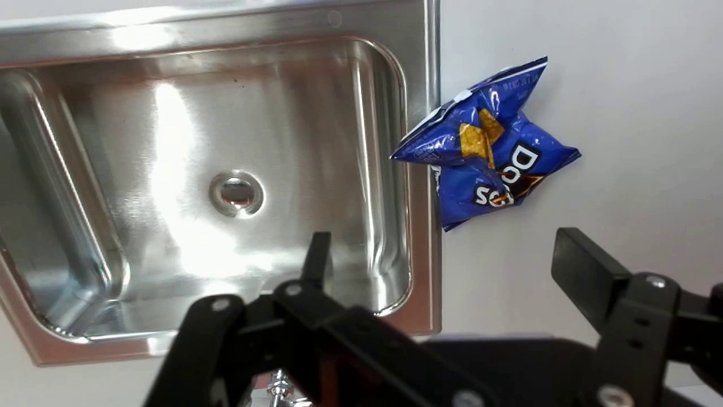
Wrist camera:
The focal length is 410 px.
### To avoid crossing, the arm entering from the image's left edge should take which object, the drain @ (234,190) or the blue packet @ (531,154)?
the drain

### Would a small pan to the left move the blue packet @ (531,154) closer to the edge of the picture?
yes

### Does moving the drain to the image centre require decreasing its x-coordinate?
no

